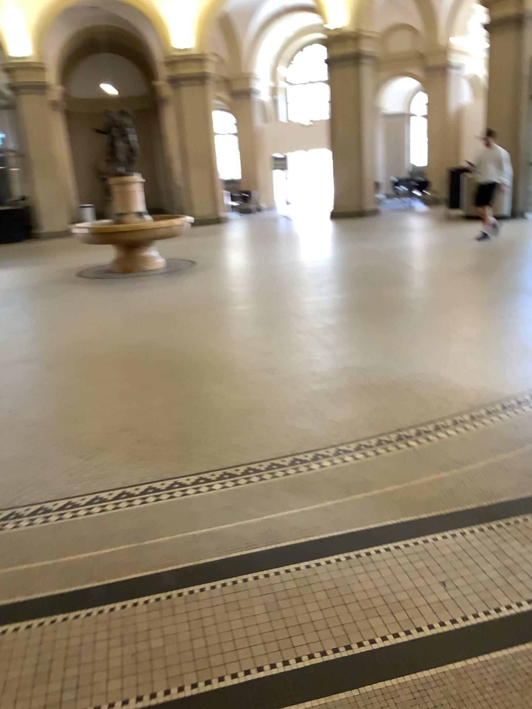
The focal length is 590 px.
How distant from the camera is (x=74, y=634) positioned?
6.52ft

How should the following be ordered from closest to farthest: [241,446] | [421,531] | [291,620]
[291,620] < [421,531] < [241,446]

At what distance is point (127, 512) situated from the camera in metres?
2.69

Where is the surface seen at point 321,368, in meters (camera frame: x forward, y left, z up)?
(4.39, -0.40, -0.12)

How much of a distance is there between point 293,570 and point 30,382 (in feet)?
9.96

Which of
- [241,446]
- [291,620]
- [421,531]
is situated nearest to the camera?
[291,620]

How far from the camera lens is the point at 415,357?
4.44m

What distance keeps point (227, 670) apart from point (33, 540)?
1.16 meters

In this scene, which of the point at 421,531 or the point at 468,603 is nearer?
the point at 468,603

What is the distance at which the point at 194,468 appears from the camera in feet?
10.0

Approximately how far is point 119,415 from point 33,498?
1.01m

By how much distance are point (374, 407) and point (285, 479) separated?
987mm

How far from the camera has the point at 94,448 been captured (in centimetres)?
338

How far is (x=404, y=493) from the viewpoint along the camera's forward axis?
2670 millimetres

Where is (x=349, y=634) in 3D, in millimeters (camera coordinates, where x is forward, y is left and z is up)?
(1884, -260, -895)

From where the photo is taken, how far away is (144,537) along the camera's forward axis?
249 centimetres

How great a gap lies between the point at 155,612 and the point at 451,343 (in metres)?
3.32

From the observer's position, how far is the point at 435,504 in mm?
2566

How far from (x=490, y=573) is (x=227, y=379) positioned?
251 cm

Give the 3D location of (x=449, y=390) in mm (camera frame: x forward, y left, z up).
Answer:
(3785, -1159, -243)

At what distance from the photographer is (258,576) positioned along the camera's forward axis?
2205mm

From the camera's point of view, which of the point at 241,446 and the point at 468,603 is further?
the point at 241,446

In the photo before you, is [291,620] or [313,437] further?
[313,437]
